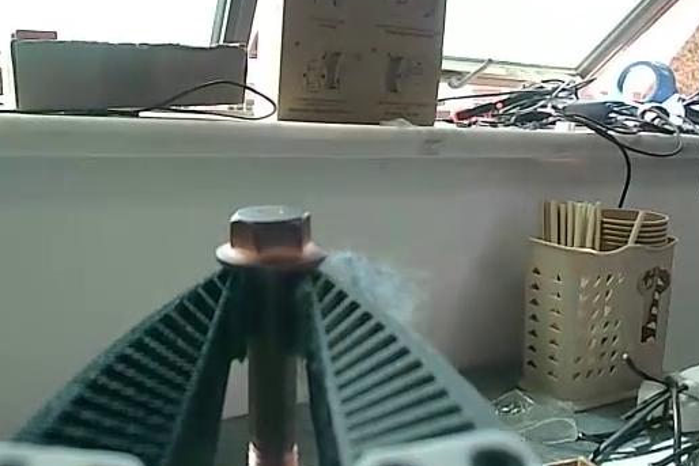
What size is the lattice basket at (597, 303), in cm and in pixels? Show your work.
Real size ≈ 15.3 cm
Edges: (594, 404), (601, 251)
Apparent size = √((601 - 594)² + (404 - 251)²) = 153 px
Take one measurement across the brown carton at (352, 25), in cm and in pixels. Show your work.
Real size ≈ 20.0 cm
Edges: (255, 16), (442, 34)
Apparent size = √((442 - 255)² + (34 - 16)²) = 188 px
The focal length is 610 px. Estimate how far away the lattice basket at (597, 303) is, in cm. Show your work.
Distance = focal length × real size / apparent size = 610 × 15.3 / 153 = 61.0 cm
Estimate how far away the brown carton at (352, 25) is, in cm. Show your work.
Distance = focal length × real size / apparent size = 610 × 20.0 / 188 = 64.9 cm
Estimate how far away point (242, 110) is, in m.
0.502
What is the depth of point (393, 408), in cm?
8.7
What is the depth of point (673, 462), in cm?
49.8
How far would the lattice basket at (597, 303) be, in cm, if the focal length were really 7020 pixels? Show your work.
Distance = focal length × real size / apparent size = 7020 × 15.3 / 153 = 702.0 cm
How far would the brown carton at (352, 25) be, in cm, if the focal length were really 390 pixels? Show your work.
Distance = focal length × real size / apparent size = 390 × 20.0 / 188 = 41.5 cm
